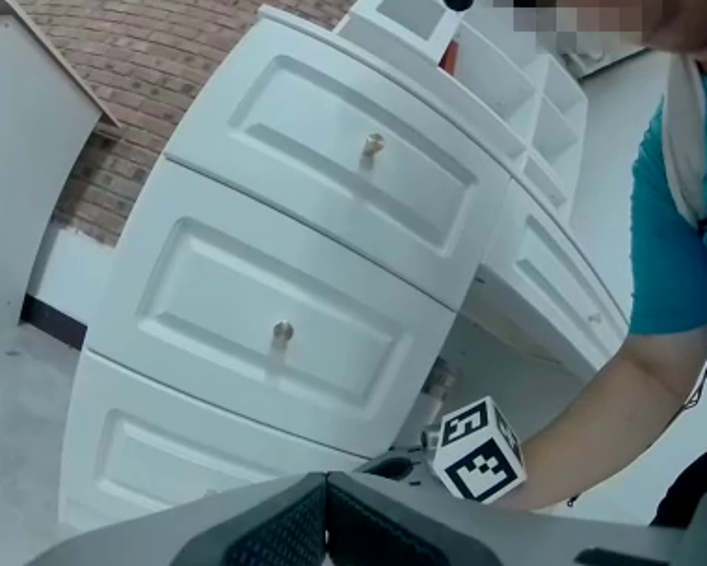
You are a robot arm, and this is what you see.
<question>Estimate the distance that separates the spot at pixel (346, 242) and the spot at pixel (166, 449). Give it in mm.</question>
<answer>Roughly 316 mm.</answer>
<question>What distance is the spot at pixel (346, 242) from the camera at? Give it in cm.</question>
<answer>I'd estimate 30.6 cm.</answer>
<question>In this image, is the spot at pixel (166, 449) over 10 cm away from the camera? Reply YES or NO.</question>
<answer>YES.</answer>
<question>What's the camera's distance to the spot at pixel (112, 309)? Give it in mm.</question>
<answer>Approximately 231 mm.</answer>
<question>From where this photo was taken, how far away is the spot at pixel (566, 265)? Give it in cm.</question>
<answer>I'd say 42.4 cm.</answer>
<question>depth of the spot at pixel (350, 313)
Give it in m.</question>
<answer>0.310 m or so.</answer>
